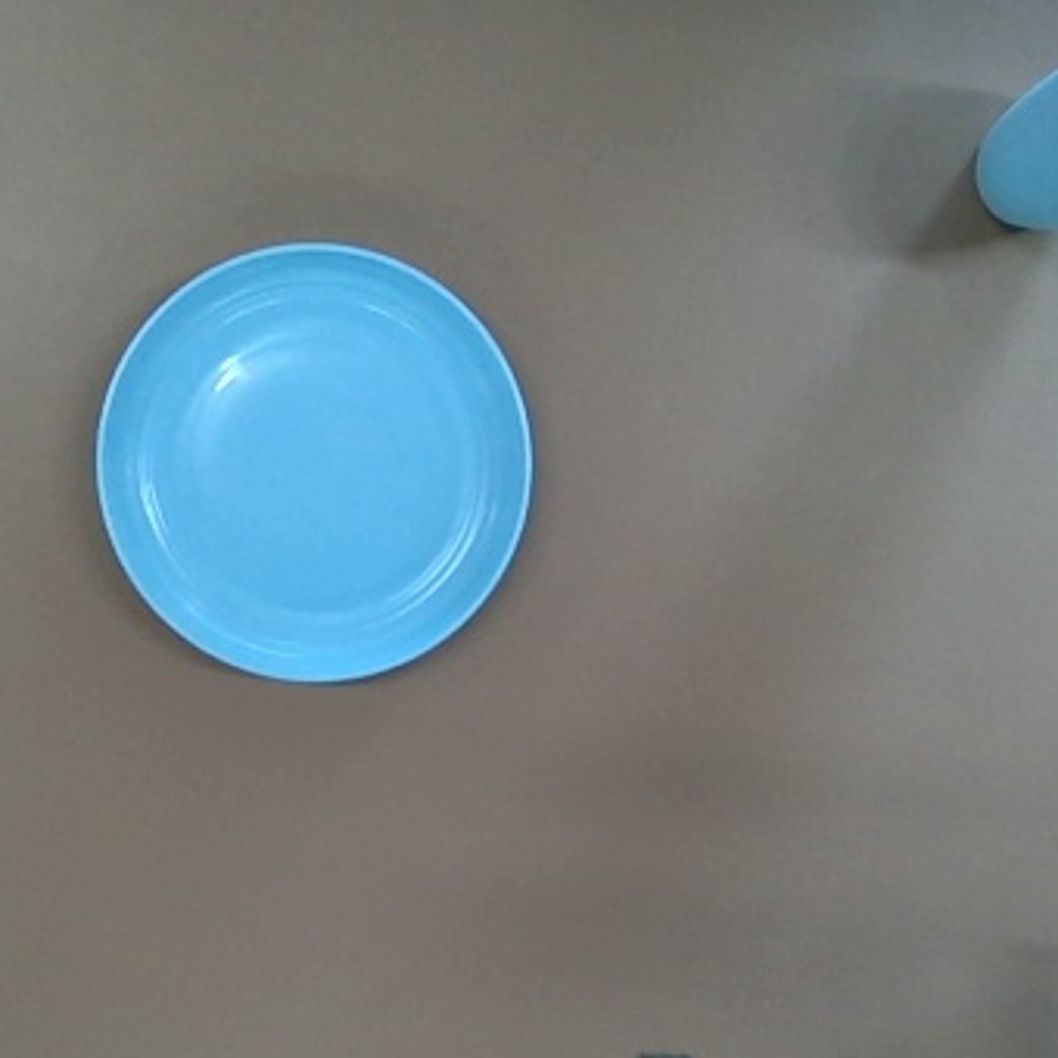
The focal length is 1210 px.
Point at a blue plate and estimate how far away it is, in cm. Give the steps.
Pixel: (312, 421)
Endpoints: (315, 247), (315, 679)
Size in the image = 679 - 247 = 432 px
Actual size ≈ 20.0 cm
Depth = focal length × actual size / size in the image = 1210 × 20.0 / 432 = 56.0 cm
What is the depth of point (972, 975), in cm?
63.3
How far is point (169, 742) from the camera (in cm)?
59.6
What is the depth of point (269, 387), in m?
0.563
